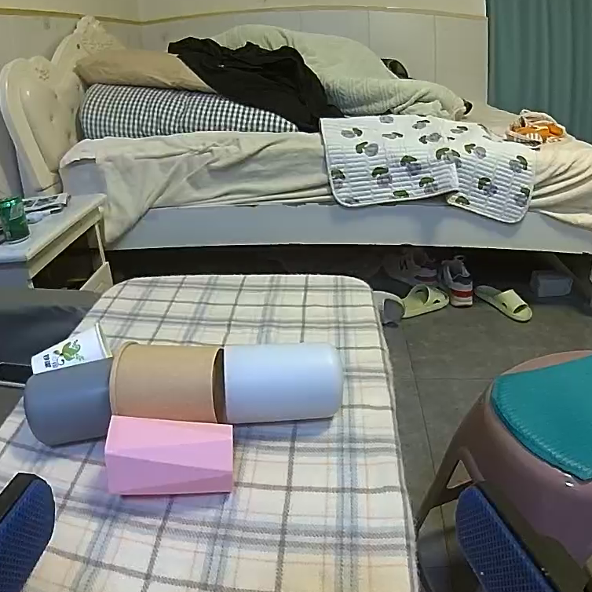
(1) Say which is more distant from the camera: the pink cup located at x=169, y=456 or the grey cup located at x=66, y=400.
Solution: The grey cup
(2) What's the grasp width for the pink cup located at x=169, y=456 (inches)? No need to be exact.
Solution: 2 inches
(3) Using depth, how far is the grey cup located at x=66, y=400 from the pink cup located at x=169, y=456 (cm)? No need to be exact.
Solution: 13 centimetres
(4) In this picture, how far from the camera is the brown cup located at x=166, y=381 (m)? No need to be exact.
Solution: 0.39 metres
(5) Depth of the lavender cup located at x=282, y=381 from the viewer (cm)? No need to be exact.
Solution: 41 centimetres
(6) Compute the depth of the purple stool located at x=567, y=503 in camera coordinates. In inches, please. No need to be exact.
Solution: 16 inches
